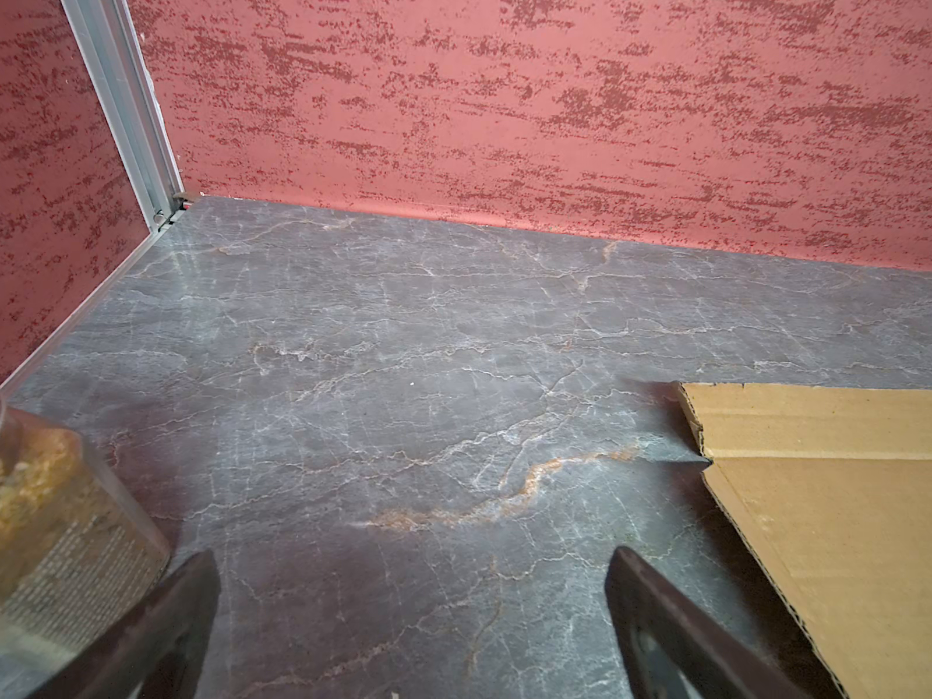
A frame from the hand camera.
The gripper backs away from the jar by moving to the right.
If the cardboard at pixel (840, 474) were picked up and set down at the jar, it would have traveled across the image to the left.
toward the jar, the camera-relative depth direction for the cardboard at pixel (840, 474): closer
